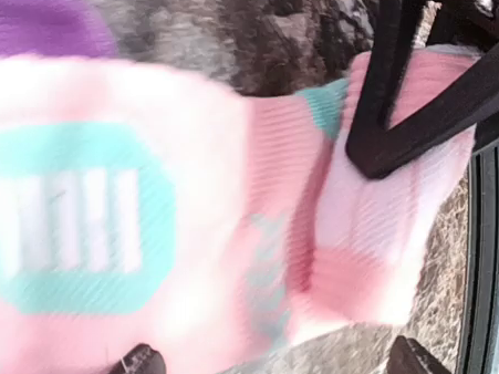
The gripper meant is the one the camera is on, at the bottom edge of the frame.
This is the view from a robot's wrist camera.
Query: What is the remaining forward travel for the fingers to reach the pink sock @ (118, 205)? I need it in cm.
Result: 0.9 centimeters
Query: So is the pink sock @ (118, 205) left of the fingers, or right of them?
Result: Left
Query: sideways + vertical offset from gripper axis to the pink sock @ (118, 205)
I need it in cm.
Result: Left: 3.7 centimeters, up: 4.4 centimeters
